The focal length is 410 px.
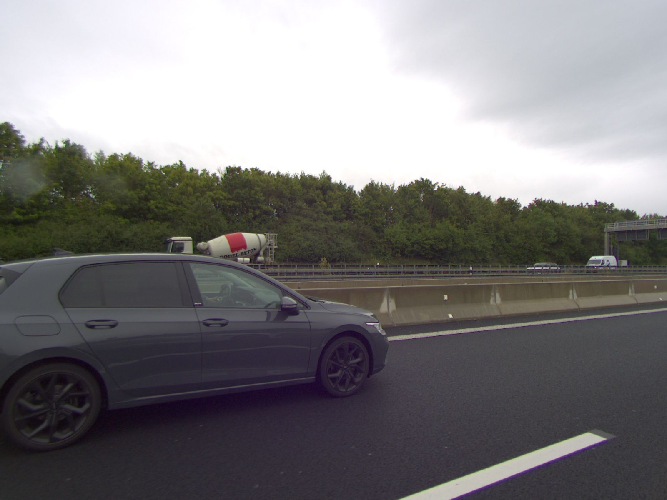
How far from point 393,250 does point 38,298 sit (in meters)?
57.3

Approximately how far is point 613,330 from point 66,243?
4003 centimetres

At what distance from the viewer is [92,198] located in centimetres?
4131

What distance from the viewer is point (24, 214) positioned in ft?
118

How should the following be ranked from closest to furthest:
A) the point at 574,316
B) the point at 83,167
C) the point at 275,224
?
the point at 574,316 < the point at 83,167 < the point at 275,224

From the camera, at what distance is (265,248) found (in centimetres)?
3324

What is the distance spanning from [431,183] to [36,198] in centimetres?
5168

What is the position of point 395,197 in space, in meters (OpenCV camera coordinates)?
(8.95, -7.42, 60.44)

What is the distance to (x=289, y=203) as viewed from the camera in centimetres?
5532

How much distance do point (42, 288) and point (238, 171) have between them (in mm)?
48410

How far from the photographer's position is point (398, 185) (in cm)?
6191

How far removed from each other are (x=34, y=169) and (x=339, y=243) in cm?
3330

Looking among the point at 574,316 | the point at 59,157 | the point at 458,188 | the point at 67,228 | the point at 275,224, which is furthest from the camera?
the point at 458,188

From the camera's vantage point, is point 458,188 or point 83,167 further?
point 458,188

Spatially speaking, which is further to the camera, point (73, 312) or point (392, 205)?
point (392, 205)

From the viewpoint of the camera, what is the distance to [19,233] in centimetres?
3548

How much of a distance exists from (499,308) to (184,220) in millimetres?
38067

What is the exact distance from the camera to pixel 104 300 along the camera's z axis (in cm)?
436

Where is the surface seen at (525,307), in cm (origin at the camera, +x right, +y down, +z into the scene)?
(512, 148, 1123)

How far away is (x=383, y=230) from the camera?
56.5m

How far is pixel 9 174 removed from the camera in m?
35.7

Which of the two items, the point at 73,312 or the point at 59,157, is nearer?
the point at 73,312

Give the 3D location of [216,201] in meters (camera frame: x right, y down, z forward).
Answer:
(-14.45, -5.69, 49.97)
